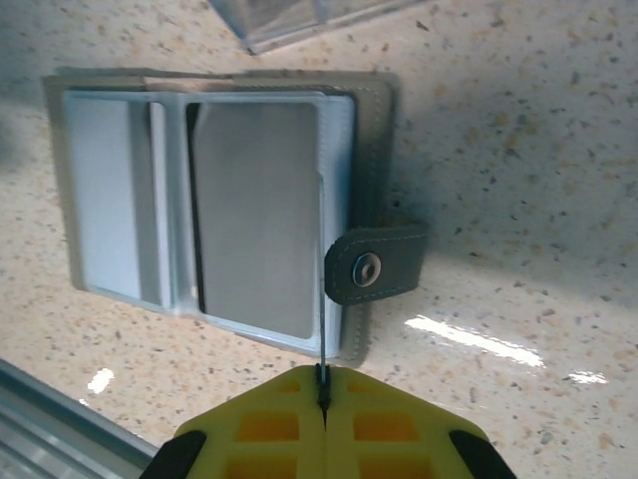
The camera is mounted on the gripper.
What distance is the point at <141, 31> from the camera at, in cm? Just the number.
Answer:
15.7
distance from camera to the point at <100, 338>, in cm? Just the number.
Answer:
21.8
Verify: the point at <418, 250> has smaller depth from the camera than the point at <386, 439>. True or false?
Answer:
false
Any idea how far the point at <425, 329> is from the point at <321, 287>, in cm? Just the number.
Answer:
4.0
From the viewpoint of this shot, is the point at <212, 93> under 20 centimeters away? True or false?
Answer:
true
